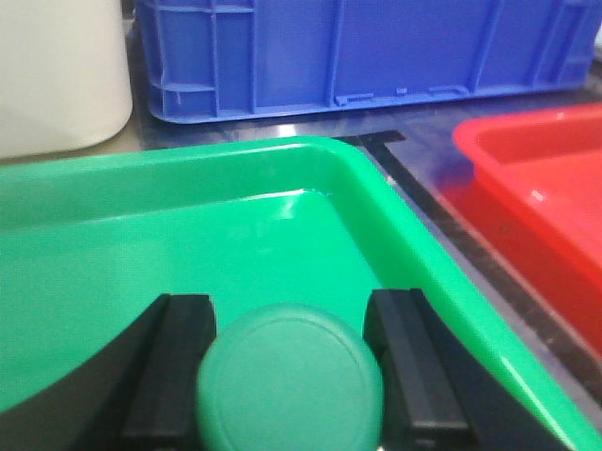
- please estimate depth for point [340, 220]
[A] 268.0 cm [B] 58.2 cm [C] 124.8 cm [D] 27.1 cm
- [D] 27.1 cm
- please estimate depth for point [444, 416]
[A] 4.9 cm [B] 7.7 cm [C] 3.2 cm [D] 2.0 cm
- [B] 7.7 cm
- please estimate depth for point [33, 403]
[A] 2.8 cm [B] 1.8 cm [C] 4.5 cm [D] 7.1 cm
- [D] 7.1 cm
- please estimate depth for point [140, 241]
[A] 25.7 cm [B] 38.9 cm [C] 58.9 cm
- [A] 25.7 cm
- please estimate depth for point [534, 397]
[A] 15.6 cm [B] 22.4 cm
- [A] 15.6 cm
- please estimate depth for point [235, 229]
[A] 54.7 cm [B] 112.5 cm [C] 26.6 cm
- [C] 26.6 cm
